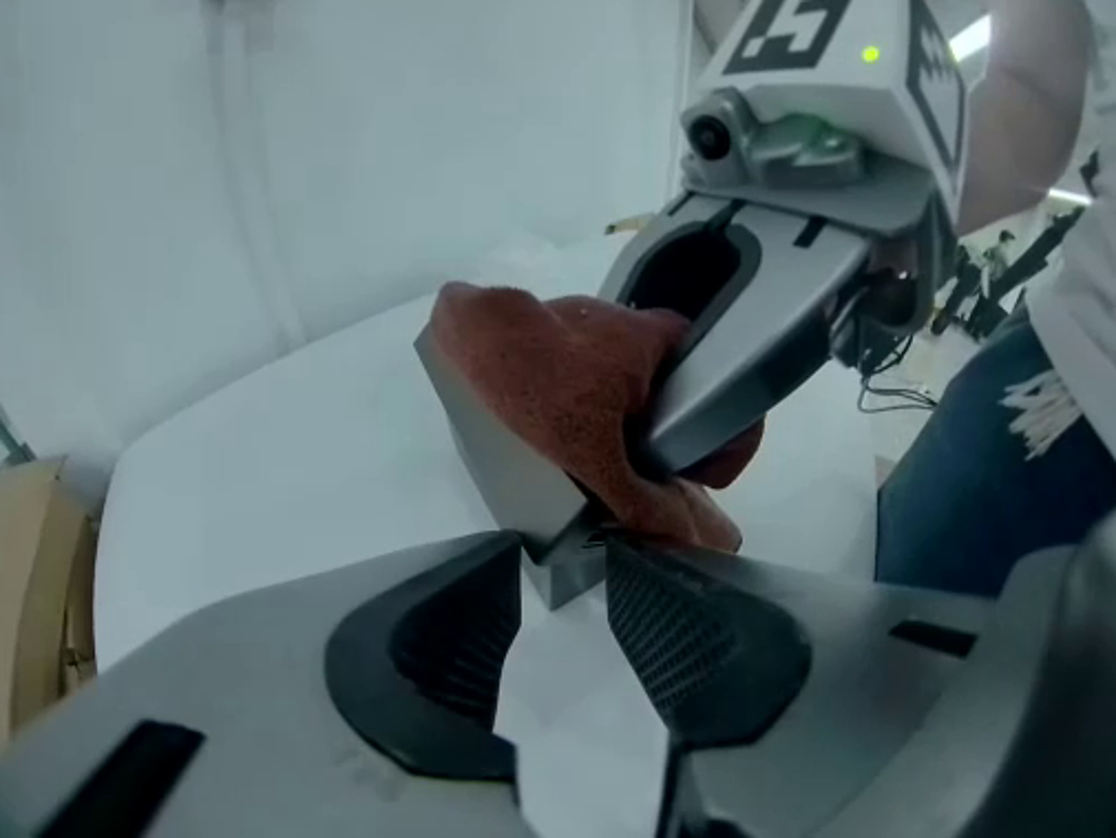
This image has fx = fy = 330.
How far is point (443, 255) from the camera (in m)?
0.559
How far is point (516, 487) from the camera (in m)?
0.105
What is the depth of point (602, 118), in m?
0.770
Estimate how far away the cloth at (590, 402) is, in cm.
9.4
